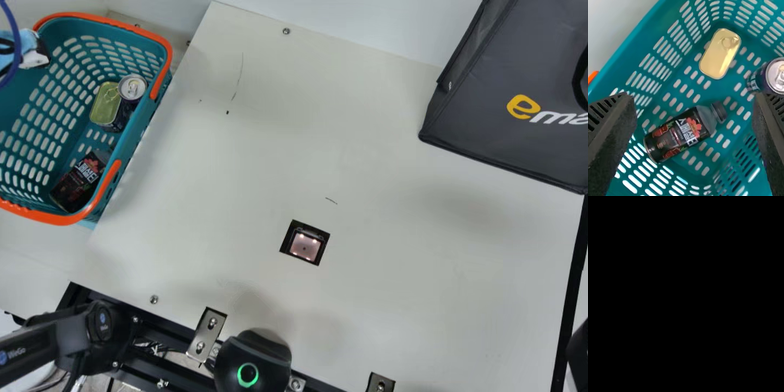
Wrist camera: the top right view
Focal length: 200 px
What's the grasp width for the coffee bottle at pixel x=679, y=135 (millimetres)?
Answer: about 62 millimetres
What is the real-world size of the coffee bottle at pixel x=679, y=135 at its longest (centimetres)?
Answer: about 16.1 centimetres
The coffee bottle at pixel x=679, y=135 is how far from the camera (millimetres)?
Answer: about 369 millimetres
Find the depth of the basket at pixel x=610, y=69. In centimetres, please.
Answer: about 24.6 centimetres
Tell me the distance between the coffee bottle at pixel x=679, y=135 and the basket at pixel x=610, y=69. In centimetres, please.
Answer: about 18.0 centimetres
